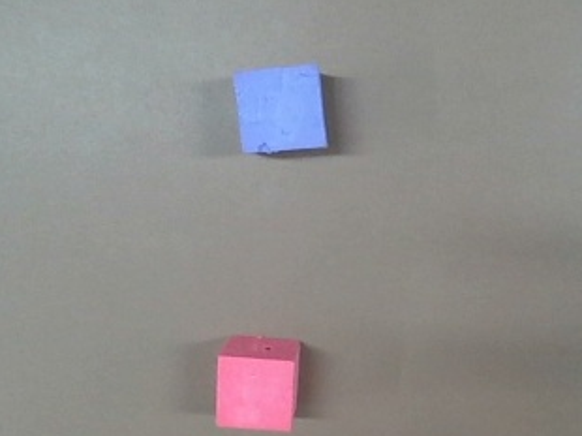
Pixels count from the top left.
Question: Camera distance of the pinkish-red cube at x=258, y=386? Measure in m.
Answer: ~0.566m

Question: For this image, determine the depth of the purple-blue cube at x=280, y=109. Measure in m.
Answer: ~0.547m

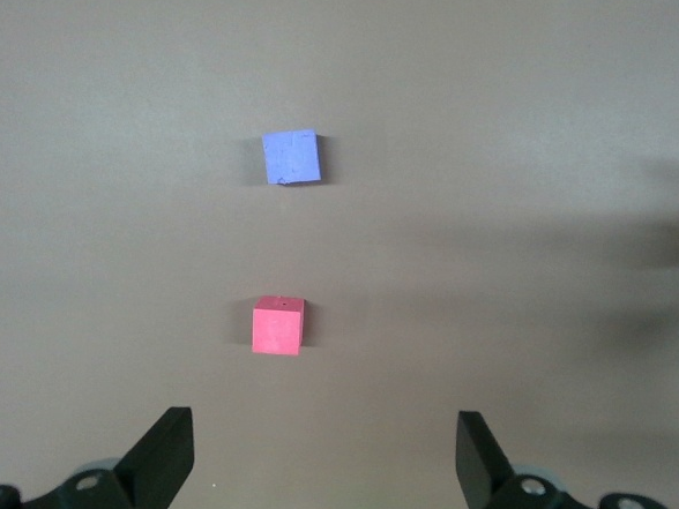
Question: Camera distance of the purple-blue cube at x=293, y=157? Measure in m.
Answer: ~0.535m

Question: For this image, determine the depth of the pinkish-red cube at x=278, y=327. Measure in m.
Answer: ~0.568m

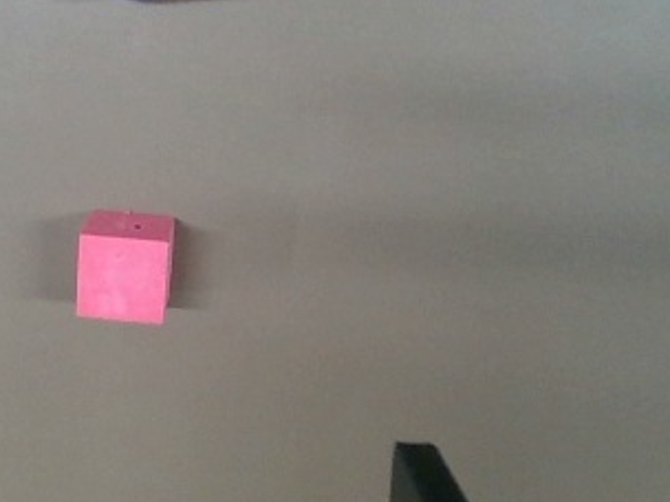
Question: Camera distance of point x=552, y=353? Measure in m.
Answer: ~0.678m

Question: For this image, determine the depth of point x=437, y=117. Measure in m.
Answer: ~0.613m

